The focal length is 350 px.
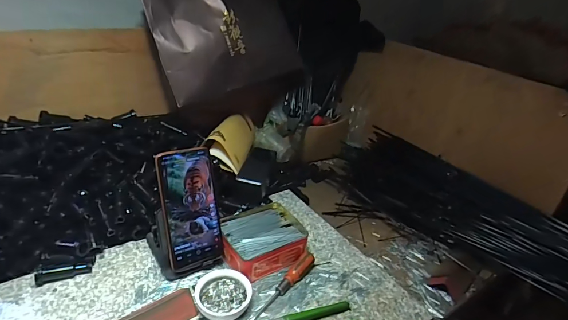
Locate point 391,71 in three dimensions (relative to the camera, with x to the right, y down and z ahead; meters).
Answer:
(0.268, -0.220, 0.876)

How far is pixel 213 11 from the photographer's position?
66.8 cm

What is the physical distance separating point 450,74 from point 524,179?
0.255 meters

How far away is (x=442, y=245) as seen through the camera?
2.233 ft

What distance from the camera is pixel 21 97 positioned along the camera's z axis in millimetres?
604

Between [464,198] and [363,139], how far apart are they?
0.327m

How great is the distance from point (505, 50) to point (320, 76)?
0.683m

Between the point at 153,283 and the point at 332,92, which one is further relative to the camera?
the point at 332,92

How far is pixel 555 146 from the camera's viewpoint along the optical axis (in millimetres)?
610

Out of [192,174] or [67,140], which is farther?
[67,140]

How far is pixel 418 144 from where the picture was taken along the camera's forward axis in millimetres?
867

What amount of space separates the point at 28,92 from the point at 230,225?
0.418 metres

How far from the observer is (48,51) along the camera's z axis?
1.960 ft

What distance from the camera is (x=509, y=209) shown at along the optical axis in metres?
0.661

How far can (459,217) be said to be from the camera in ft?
2.220

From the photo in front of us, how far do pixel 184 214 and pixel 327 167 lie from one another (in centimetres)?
42.0

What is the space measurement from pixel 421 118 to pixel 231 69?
1.521 ft

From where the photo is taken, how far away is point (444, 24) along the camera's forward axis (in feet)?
4.456

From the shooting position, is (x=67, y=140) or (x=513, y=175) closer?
(x=67, y=140)

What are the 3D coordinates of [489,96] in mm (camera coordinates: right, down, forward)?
(398, -122, 681)

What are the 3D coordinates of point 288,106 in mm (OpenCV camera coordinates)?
(10, -128, 843)

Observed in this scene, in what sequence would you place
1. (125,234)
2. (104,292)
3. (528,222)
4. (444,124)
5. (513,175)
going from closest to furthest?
(104,292)
(125,234)
(528,222)
(513,175)
(444,124)

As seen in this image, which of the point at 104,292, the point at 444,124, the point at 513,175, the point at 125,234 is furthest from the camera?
the point at 444,124
